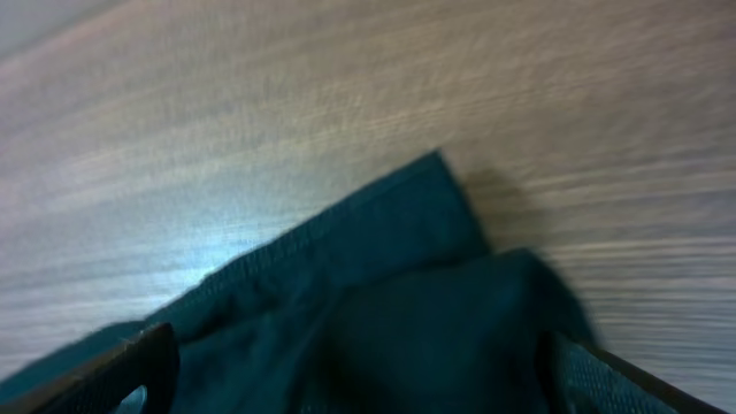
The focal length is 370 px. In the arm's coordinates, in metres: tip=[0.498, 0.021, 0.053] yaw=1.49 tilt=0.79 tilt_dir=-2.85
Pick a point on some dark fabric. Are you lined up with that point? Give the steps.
Dark fabric: at (372, 316)
Spot straight below the gripper: (416, 335)
Offset right in the picture: about -0.018 m
Offset up in the picture: about 0.007 m
Picture right, in the arm's axes = (cos(yaw), sin(yaw)) = (cos(1.49), sin(1.49)) = (0.081, 0.997)
Picture up, in the arm's axes = (-sin(yaw), cos(yaw)) = (-0.997, 0.081)
Move = offset right * picture right + offset up * picture up = -0.018 * (0.081, 0.997) + 0.007 * (-0.997, 0.081) = (-0.008, -0.017) m
New position = tip + move = (0.498, 0.021) + (-0.008, -0.017) = (0.490, 0.004) m
Distance to move = sqrt((-0.008)^2 + (-0.017)^2) = 0.019 m
Lined up (within 0.02 m)? 0.019 < 0.02, so yes
